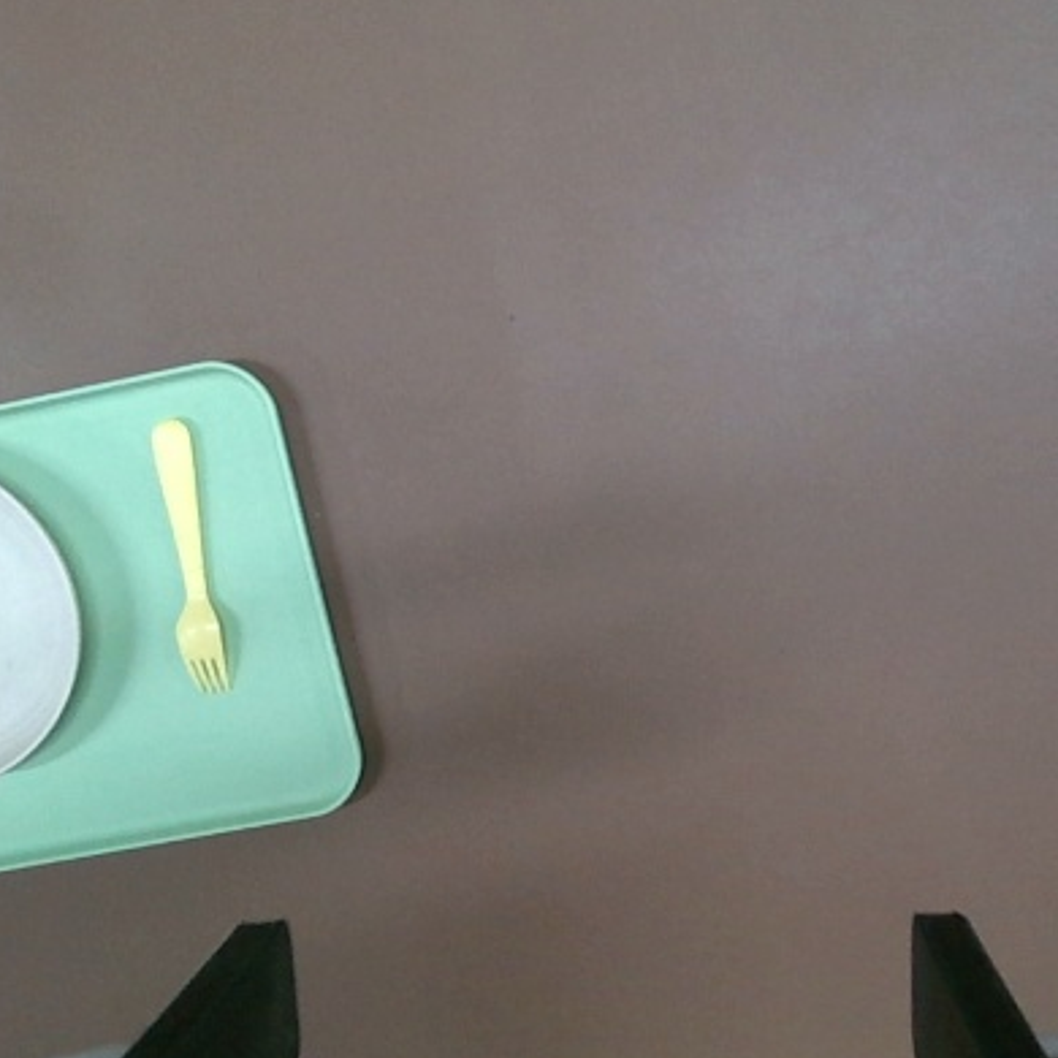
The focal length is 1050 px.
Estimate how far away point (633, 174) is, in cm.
55.9
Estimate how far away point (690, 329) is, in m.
0.57
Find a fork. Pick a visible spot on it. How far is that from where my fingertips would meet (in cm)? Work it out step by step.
Where the fingertips would meet: pixel (604, 931), depth ≈ 16.4 cm
Fork: pixel (174, 462), depth ≈ 58.3 cm
Forward = object depth - fingertip depth = 58.3 - 16.4 = 41.9 cm
Right of the fingertips ≈ -26.8 cm
Down from the fingertips ≈ -10.8 cm
Straight-line distance = √(forward² + right² + down²) = √(41.9² + (-26.8)² + (-10.8)²) = 50.9 cm
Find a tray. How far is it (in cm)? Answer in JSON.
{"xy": [153, 760], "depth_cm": 61.6}
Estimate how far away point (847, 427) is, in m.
0.58
